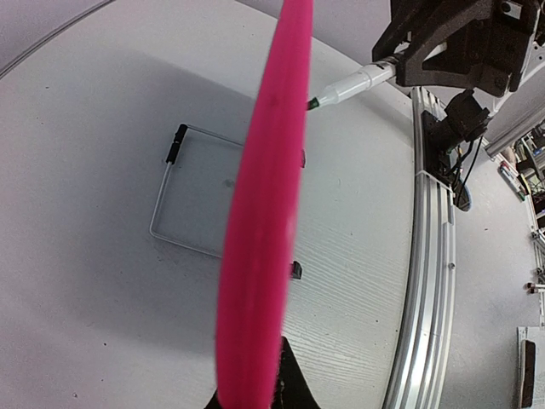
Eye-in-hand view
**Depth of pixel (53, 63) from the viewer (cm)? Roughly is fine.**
34 centimetres

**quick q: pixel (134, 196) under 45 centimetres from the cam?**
yes

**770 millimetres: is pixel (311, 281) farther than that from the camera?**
no

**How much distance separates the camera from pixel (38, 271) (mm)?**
230 millimetres

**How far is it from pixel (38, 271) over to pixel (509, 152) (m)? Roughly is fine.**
1.28 metres

